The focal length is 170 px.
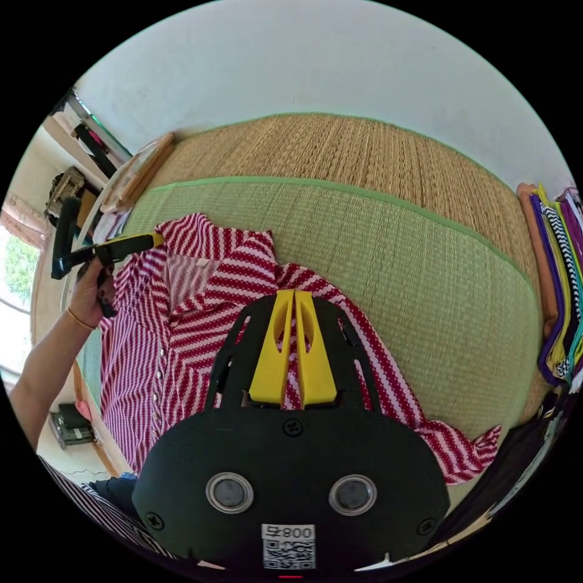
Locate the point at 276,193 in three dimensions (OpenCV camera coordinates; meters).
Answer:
(-0.021, -0.119, 0.174)

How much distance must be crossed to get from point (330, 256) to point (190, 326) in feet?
0.519

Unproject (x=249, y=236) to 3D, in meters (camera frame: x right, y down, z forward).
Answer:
(-0.045, -0.061, 0.161)

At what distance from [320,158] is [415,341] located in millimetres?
233

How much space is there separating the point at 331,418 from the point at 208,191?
284 mm

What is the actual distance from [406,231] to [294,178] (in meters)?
0.138

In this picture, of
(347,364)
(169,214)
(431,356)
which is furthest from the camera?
(169,214)

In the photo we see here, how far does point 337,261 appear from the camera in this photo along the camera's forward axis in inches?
5.73

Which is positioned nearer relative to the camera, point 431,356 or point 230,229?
point 431,356

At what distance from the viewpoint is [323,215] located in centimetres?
15.7

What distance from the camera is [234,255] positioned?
0.489 ft

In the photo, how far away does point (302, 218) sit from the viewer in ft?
0.528

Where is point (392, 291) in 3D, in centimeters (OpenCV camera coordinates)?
(8.3, -0.5, 13.0)

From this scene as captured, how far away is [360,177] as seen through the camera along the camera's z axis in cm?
15.8

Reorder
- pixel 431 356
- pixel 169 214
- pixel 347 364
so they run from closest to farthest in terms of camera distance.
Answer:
pixel 347 364, pixel 431 356, pixel 169 214

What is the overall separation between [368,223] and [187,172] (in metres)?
0.336

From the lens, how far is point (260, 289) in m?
0.147

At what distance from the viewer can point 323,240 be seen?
0.152 m

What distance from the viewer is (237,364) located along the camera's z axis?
6.9 centimetres

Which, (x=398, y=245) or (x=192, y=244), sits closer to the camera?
(x=398, y=245)

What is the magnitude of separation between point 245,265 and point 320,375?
0.116 metres

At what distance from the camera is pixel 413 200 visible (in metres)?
0.141

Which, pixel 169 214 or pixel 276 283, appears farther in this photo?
pixel 169 214
